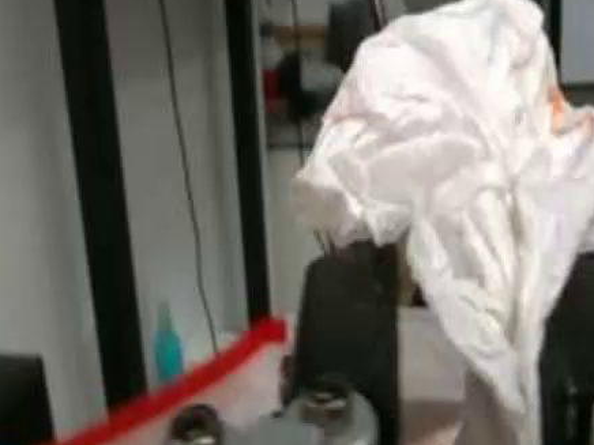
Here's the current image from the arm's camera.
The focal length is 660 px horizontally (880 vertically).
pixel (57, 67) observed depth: 89.8 centimetres
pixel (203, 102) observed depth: 129.4 centimetres
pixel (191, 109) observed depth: 125.1 centimetres
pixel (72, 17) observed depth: 79.9 centimetres
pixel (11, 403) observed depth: 69.6 centimetres
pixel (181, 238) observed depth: 122.4 centimetres
